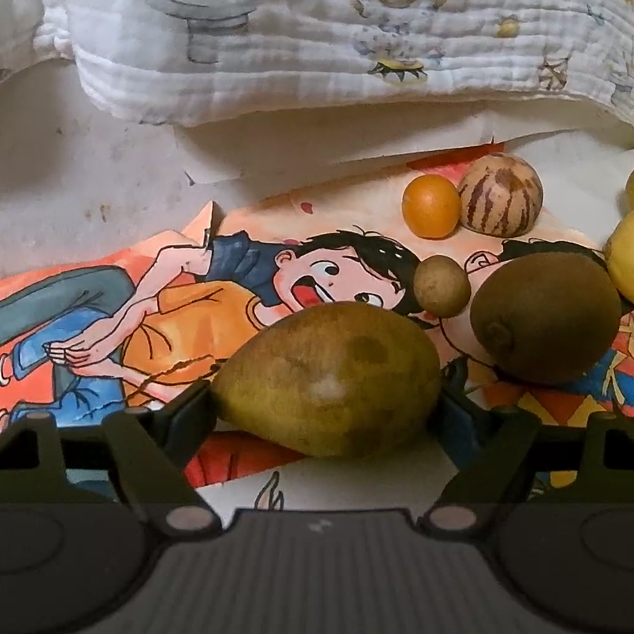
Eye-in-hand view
The arm sets a ruler down so it separates the orange at (429, 202) from the brown fruit at (544, 314). Which side of the ruler is the brown fruit at (544, 314) on in the image, left or right?
right

Taking error as where the robot ended minus where it should be, in image x increasing rightward: if it should be at the orange at (429, 202) but ended at the brown fruit at (544, 314), is the error positive or negative?
positive

